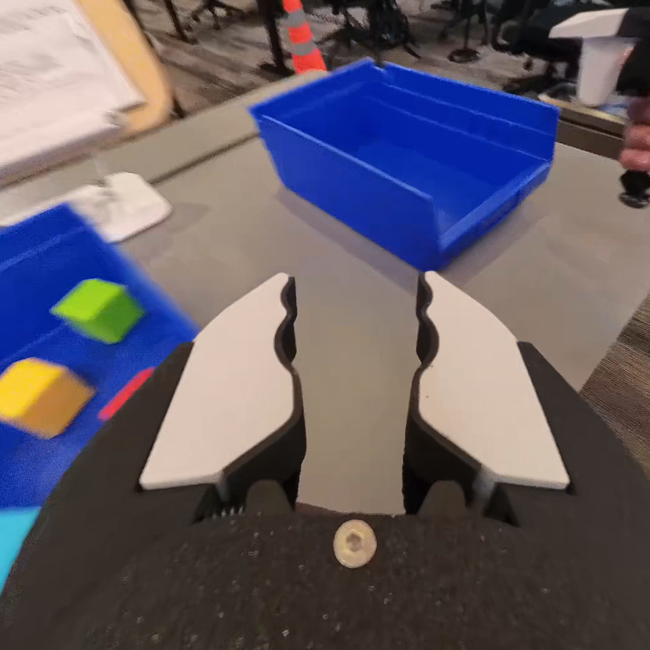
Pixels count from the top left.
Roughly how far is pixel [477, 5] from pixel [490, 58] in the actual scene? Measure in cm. 79.6
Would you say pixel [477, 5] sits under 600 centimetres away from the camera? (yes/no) Yes
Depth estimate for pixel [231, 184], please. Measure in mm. 505
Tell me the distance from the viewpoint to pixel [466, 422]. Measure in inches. 2.7
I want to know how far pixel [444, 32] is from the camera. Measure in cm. 279.3
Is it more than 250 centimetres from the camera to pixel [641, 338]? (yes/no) No
